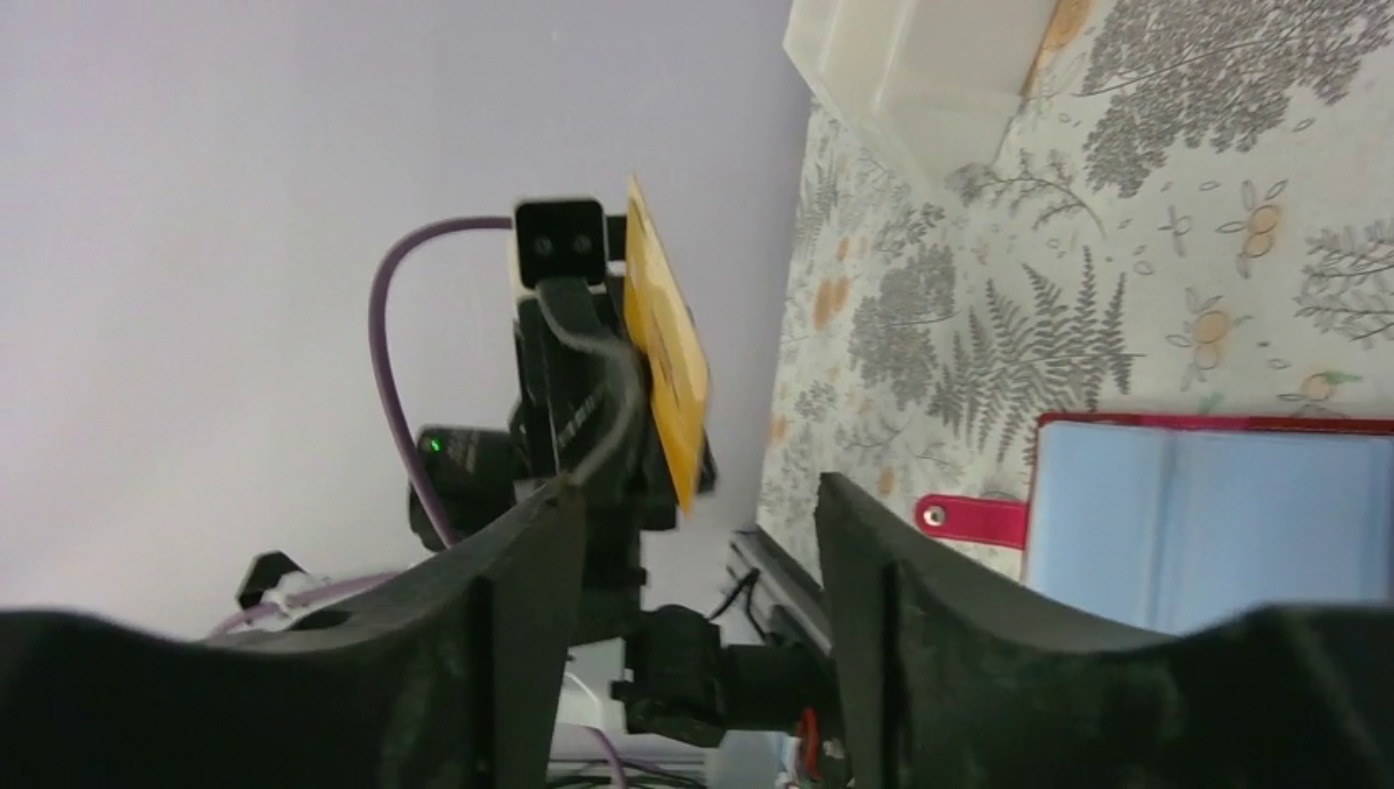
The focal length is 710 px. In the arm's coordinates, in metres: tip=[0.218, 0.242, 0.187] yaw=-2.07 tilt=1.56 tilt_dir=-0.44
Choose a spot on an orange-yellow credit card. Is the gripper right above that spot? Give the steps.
Orange-yellow credit card: pixel (674, 418)
Spot straight below the gripper: (1371, 554)
Offset right in the picture: about -0.021 m
Offset up in the picture: about 0.032 m
Picture right, in the arm's axes = (cos(yaw), sin(yaw)) = (cos(-2.07), sin(-2.07)) = (-0.479, -0.878)
Picture up, in the arm's axes = (-sin(yaw), cos(yaw)) = (0.878, -0.479)
Move = offset right * picture right + offset up * picture up = -0.021 * (-0.479, -0.878) + 0.032 * (0.878, -0.479) = (0.038, 0.003) m
New position = tip + move = (0.218, 0.242) + (0.038, 0.003) = (0.256, 0.245) m
Distance to move = sqrt(0.038^2 + 0.003^2) = 0.038 m
Lined up (within 0.02 m)? 0.038 >= 0.02, so no
